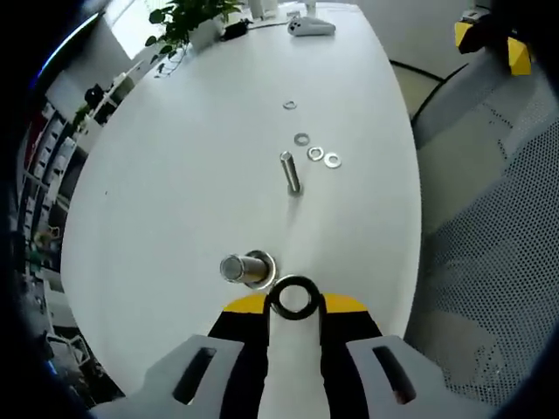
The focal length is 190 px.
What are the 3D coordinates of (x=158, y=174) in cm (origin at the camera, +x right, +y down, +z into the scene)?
(-22.9, -6.8, 25.7)

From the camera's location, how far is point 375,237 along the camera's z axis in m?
0.174

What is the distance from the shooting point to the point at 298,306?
0.544ft

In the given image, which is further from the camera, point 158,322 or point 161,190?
point 161,190

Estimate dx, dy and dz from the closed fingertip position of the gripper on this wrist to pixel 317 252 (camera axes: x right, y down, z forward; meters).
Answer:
(0.030, -0.011, 0.055)

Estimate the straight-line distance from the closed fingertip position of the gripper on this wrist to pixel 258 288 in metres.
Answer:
0.063

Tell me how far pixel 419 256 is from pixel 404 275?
0.030m

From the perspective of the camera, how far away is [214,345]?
2.26 inches

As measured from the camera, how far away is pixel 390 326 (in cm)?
14.2

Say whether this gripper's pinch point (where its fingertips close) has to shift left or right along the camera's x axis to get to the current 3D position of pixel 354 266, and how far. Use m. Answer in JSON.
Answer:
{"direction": "right", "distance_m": 0.065}

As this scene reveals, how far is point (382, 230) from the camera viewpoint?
17.5cm

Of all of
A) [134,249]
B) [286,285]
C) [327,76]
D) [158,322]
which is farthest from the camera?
[327,76]

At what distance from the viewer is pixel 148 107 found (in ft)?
1.232

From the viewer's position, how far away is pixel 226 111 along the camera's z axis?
0.895ft

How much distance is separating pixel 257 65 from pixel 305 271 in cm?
43.5

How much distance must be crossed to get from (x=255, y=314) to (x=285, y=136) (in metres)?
0.213

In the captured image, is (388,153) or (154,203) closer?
(388,153)

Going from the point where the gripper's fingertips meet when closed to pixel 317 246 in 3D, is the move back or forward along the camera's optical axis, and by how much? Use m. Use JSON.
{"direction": "forward", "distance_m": 0.057}

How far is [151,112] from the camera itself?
35.6 cm

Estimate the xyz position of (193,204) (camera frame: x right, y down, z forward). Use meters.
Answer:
(-0.128, -0.011, 0.222)

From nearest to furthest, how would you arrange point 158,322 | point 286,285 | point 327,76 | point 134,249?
point 286,285 < point 158,322 < point 134,249 < point 327,76

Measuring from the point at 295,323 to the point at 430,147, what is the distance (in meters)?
0.285

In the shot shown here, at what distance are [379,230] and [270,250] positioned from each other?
0.379 ft

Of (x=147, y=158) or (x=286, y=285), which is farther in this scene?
(x=147, y=158)

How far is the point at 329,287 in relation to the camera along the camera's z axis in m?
0.167

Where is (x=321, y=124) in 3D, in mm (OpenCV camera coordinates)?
(43, -121, 229)

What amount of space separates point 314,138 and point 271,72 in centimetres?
22.0
